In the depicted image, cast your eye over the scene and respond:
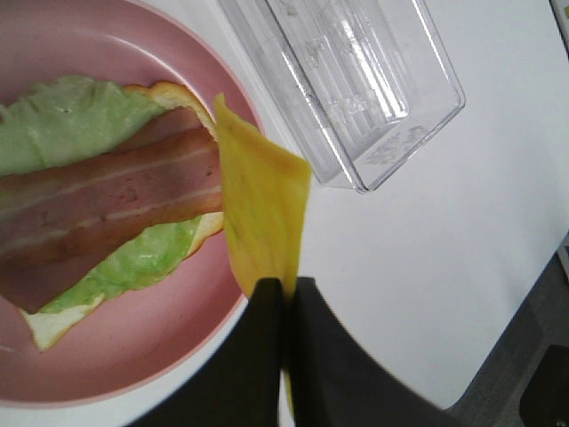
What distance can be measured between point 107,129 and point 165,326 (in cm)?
11.6

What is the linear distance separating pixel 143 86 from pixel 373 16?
21.9cm

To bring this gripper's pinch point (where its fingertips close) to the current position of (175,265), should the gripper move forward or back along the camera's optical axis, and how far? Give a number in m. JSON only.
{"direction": "forward", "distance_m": 0.126}

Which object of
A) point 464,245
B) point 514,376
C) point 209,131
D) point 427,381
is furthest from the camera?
point 514,376

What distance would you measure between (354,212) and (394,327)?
0.11 m

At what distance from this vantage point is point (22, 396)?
204 millimetres

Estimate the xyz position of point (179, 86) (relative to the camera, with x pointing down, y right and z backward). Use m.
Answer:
(-0.063, -0.061, -0.260)

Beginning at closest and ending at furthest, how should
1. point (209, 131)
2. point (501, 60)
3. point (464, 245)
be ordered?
1. point (209, 131)
2. point (464, 245)
3. point (501, 60)

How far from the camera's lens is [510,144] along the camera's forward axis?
0.48m

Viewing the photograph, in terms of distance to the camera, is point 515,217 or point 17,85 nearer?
point 17,85

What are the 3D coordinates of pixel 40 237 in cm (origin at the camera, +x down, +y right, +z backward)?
(2.0, -11.3, -20.7)

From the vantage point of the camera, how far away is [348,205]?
13.87 inches

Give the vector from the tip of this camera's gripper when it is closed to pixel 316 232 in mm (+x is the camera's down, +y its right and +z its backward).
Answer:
(-2, 25, -214)

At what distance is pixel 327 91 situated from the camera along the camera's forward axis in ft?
1.13

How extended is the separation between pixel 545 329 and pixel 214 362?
219.0 centimetres

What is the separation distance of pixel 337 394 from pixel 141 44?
0.794 feet

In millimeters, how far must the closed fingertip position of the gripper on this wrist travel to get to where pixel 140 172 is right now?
143

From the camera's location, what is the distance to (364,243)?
0.36 metres

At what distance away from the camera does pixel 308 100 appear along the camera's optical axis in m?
0.28

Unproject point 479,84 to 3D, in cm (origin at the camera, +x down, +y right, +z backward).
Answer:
(-11.1, 20.1, -45.1)

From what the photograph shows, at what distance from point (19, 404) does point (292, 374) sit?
0.16m

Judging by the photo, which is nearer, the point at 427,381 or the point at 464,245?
the point at 427,381

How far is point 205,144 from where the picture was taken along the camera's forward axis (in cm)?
25.3

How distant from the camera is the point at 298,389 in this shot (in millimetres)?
93

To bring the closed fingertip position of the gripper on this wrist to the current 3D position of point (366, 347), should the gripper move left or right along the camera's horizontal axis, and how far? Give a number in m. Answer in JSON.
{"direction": "right", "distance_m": 0.068}

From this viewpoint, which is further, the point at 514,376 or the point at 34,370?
the point at 514,376

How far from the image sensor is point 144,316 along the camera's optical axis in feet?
0.84
